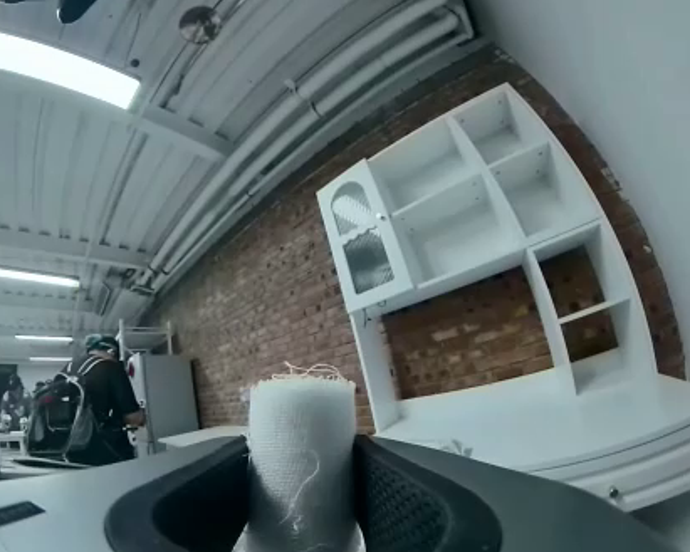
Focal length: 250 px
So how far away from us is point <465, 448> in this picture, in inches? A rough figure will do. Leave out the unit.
21
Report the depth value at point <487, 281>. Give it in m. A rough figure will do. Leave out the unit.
1.09
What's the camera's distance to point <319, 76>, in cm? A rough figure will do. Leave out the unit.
127
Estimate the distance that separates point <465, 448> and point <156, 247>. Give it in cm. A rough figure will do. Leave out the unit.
336
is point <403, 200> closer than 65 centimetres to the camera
nope
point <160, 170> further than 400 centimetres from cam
nope
